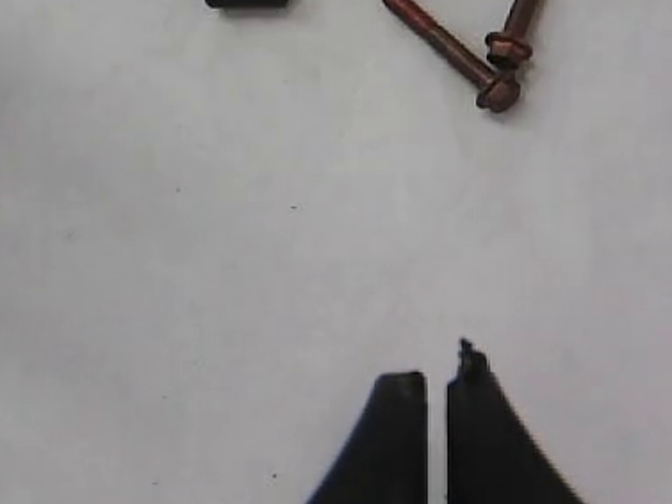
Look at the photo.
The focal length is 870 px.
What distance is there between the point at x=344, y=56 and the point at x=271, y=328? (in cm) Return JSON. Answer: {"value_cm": 12.1}
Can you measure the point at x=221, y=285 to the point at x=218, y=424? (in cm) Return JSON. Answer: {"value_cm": 5.6}
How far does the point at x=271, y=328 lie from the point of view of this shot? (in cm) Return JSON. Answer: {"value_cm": 37.2}
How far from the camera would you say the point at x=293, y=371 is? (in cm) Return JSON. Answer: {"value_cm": 36.8}
